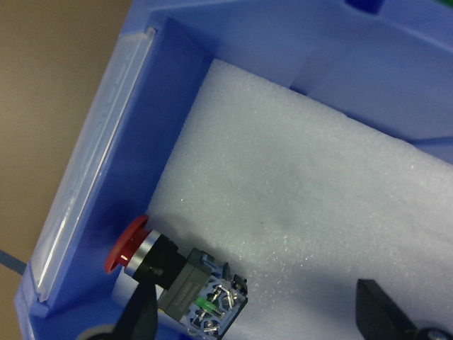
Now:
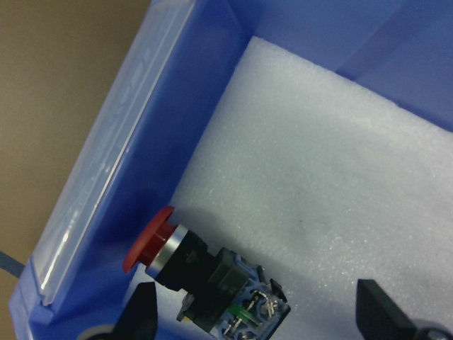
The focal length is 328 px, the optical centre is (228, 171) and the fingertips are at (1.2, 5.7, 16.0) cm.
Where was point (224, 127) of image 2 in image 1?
[191, 142]
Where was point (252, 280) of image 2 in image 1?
[214, 277]
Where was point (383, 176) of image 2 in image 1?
[335, 180]
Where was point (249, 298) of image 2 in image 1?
[212, 292]
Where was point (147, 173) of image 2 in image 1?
[122, 187]
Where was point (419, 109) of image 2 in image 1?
[367, 119]
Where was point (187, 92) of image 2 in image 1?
[154, 115]
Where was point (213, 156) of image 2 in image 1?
[183, 168]
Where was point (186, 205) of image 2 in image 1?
[161, 212]
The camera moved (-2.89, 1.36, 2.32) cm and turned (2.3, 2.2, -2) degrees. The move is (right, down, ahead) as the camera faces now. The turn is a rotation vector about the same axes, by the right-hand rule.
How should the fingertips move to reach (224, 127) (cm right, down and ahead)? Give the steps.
Same point in image 1: (191, 142)
Lens distortion: small
Without the rotation = (191, 142) rotated by (-2.3, -2.2, 2) degrees = (179, 154)
Disparity in x = 179 - 224 = -45 px
Pixels from centre = 179 - 228 = -49 px
Depth = (focal length · move right - pixels from centre · move ahead) / disparity = (328 · (-2.89) - (-49) · 2.32) / (-45) = (-947.92 - (-113.68)) / (-45) = -834.24 / (-45) = 18.5 cm
Right of the camera = (x - centre x) · depth / focal length = (224 - 228) · 18.5 / 328 = -0.2 cm
Down from the camera = (y - centre y) · depth / focal length = (127 - 171) · 18.5 / 328 = -2.5 cm
Offset = (right, down, depth) - fingertips = (-0.2, -2.5, 18.5) - (1.2, 5.7, 16.0) = (-1.4, -8.2, 2.5) cm
Would the fingertips close on that exact spot? no
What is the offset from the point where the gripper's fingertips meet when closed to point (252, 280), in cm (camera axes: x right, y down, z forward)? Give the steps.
Same point in image 1: (214, 277)
Lens distortion: small
Without the rotation = (214, 277) rotated by (-2.3, -2.2, 2) degrees = (197, 291)
Disparity in x = 197 - 252 = -55 px
Pixels from centre = 197 - 228 = -31 px
Depth = (focal length · move right - pixels from centre · move ahead) / disparity = (328 · (-2.89) - (-31) · 2.32) / (-55) = (-947.92 - (-71.92)) / (-55) = -876 / (-55) = 15.9 cm
Right of the camera = (x - centre x) · depth / focal length = (252 - 228) · 15.9 / 328 = 1.2 cm
Down from the camera = (y - centre y) · depth / focal length = (280 - 171) · 15.9 / 328 = 5.3 cm
Offset = (right, down, depth) - fingertips = (1.2, 5.3, 15.9) - (1.2, 5.7, 16.0) = (0.0, -0.4, -0.1) cm
Would the fingertips close on that exact spot? yes
